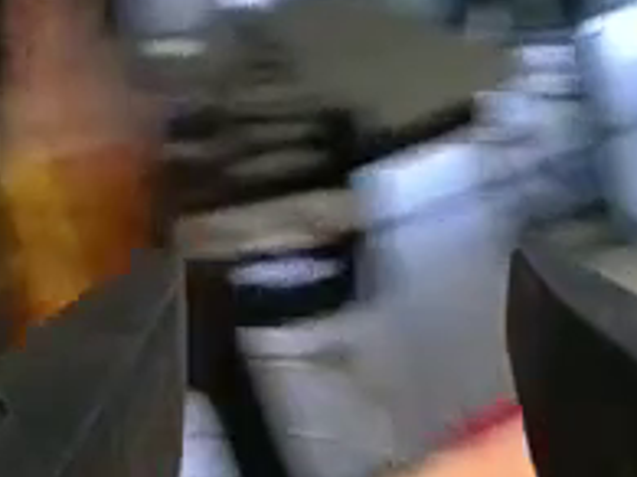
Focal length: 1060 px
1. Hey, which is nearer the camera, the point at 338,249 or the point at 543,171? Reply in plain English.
The point at 338,249 sits closer.
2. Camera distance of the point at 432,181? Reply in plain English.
It's roughly 334.4 centimetres from the lens.
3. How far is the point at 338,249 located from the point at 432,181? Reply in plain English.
Roughly 309.4 centimetres in a straight line.
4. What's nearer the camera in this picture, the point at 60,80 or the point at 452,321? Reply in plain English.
The point at 60,80 is nearer.
